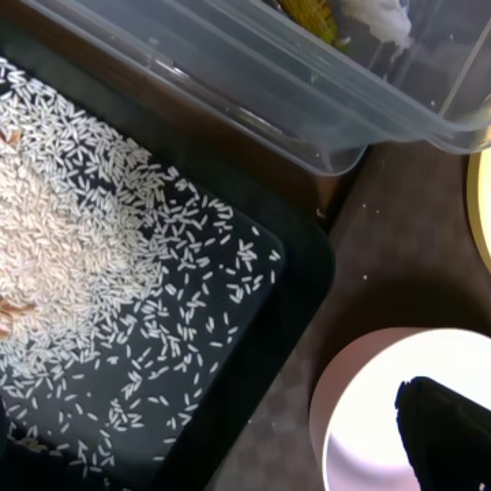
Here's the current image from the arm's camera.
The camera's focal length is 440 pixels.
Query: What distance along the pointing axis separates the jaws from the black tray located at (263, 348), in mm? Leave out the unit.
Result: 116
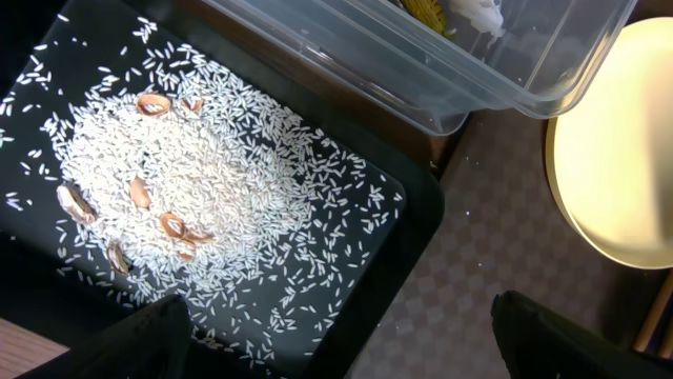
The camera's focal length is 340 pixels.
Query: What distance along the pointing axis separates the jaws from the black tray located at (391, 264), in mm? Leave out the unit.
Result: 118
